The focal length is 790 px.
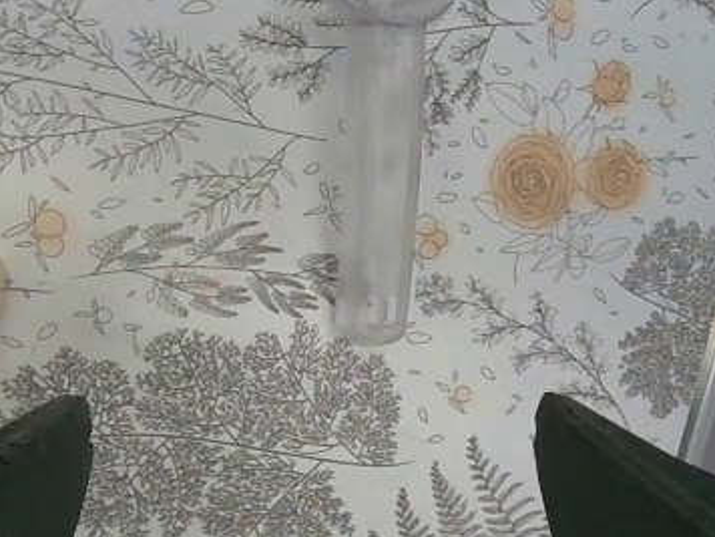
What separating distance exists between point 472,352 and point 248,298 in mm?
98

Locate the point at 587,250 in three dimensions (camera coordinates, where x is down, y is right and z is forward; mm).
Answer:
(-7, 99, 346)

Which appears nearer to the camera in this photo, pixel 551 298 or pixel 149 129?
pixel 149 129

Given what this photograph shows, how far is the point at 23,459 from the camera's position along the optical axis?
0.366ft

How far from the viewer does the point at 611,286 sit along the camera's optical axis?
0.351 metres

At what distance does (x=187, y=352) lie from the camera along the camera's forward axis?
288mm

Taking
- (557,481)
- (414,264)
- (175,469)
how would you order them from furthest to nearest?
(414,264), (175,469), (557,481)

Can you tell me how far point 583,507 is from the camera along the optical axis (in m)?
0.123

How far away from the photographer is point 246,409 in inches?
11.70

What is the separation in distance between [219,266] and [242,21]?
89 millimetres

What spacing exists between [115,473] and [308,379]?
80 mm

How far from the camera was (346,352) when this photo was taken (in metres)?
0.310

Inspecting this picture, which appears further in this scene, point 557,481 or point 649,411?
point 649,411

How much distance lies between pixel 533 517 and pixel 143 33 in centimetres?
25.4

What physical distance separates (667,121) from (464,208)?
0.347 ft

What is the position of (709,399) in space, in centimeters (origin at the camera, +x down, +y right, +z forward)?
(6.2, 16.8, 37.9)

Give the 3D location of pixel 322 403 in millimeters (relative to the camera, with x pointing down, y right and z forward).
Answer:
(53, -14, 308)

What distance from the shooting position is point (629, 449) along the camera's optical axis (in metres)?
0.113

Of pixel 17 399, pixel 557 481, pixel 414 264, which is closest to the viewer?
pixel 557 481

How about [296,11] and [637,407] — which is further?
[637,407]

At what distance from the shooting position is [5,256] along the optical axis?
0.264 metres

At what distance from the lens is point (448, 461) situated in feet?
1.079

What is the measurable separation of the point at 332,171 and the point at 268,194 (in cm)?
2.7
